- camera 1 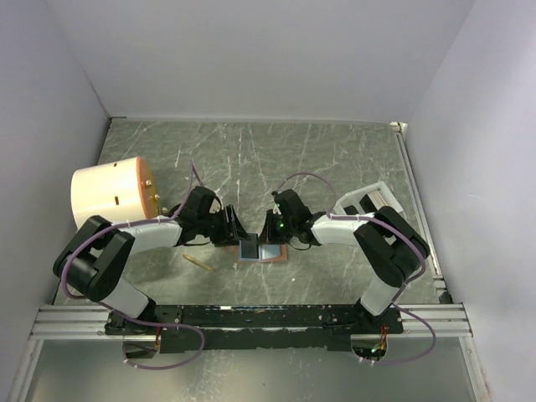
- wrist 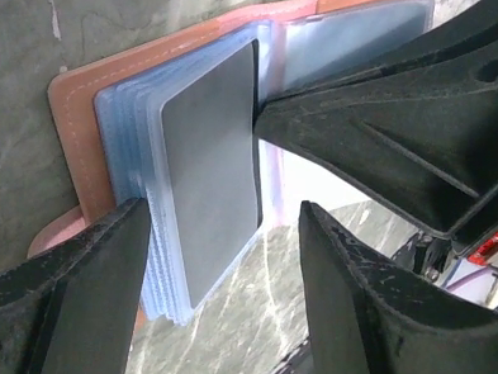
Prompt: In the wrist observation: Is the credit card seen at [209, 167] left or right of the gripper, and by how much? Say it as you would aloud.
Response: Thirteen millimetres to the left.

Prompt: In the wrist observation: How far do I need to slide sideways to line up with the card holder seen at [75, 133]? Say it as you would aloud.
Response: Forty-seven millimetres to the left.

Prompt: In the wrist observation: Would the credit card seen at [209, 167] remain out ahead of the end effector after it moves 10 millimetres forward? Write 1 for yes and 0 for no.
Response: 1

